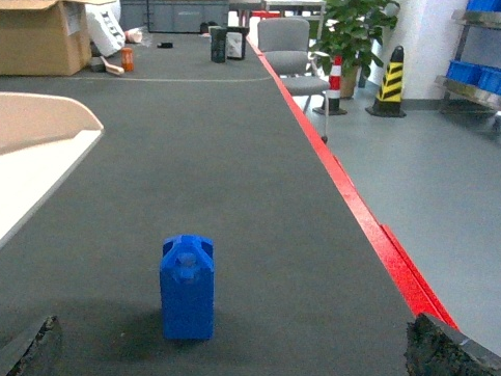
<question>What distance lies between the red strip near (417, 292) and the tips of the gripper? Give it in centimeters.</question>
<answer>About 40.7 cm.</answer>
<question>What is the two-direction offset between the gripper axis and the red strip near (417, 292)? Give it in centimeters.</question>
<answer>22.5 cm right, 21.0 cm down.</answer>
